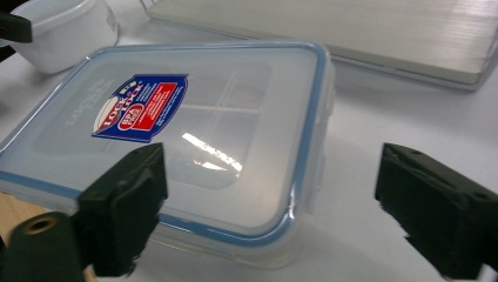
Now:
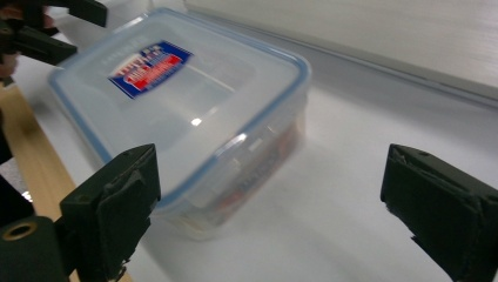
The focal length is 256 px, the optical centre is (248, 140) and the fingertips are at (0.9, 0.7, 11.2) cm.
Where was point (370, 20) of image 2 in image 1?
[327, 14]
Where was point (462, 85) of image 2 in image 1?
[415, 68]
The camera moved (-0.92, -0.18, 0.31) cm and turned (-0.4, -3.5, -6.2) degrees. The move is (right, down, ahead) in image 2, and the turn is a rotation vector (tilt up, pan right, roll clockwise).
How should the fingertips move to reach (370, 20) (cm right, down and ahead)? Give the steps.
Same point in image 1: (327, 14)
Lens distortion: small, but the shift is too small to rely on once the turn is undone
Estimated depth ≈ 24.5 cm
Right of the camera ≈ 11.8 cm
Down from the camera ≈ -11.6 cm
From the fingertips = (right, down, depth) − fingertips = (11.8, -11.6, 24.5) − (0.9, 0.7, 11.2) = (10.9, -12.3, 13.3) cm
Between the fingers? no
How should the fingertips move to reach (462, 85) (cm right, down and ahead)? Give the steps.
Same point in image 1: (415, 68)
Lens distortion: small
With the camera's turn undone = (415, 68) rotated by (0.4, 3.5, 6.2) degrees = (446, 83)
Disparity in x = 446 − 462 = -16 px
Pixels from centre = 446 − 248 = 198 px
Depth = (focal length × move right − pixels from centre × move ahead) ÷ disparity = (256 × (-0.92) − 198 × 0.31) ÷ (-16) = (-235.52 − 61.38) ÷ (-16) = -296.9 ÷ (-16) = 18.6 cm
Right of the camera ≈ 15.7 cm
Down from the camera ≈ -4.1 cm
From the fingertips = (right, down, depth) − fingertips = (15.7, -4.1, 18.6) − (0.9, 0.7, 11.2) = (14.8, -4.8, 7.4) cm
Between the fingers? no
